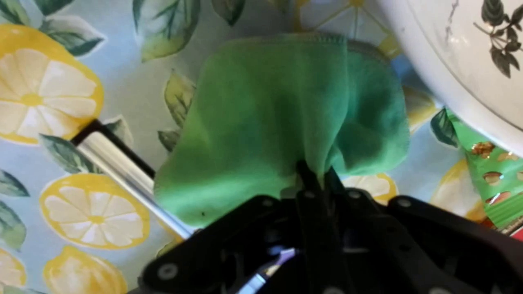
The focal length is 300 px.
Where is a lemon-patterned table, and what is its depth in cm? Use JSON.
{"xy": [135, 82], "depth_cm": 17.4}
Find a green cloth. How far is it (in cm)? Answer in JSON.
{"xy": [261, 122], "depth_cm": 15.9}
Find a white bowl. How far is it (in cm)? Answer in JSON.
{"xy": [458, 49], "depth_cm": 13.0}
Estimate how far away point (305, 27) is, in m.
0.164
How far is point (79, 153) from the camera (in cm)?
19.7
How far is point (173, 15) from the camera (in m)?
0.158
